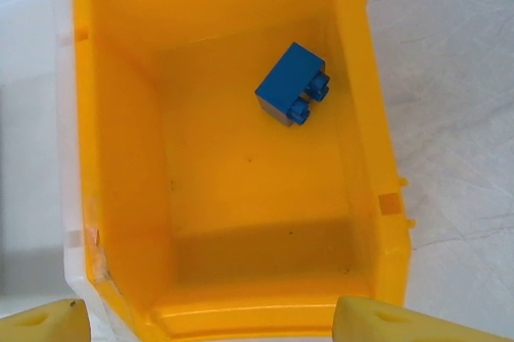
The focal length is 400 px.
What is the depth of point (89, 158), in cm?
17.0
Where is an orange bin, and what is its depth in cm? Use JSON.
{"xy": [127, 177], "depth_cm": 19.5}
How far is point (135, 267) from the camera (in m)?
0.186
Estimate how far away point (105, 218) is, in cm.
17.0
